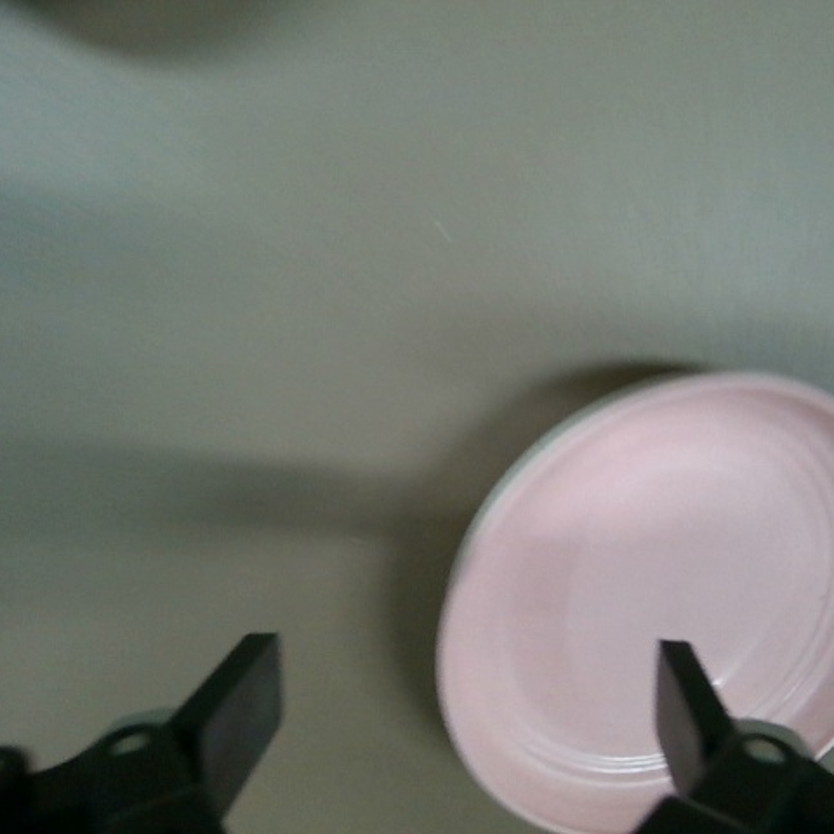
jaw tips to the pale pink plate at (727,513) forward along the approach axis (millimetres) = 99
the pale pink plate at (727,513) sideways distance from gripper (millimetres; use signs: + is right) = 94
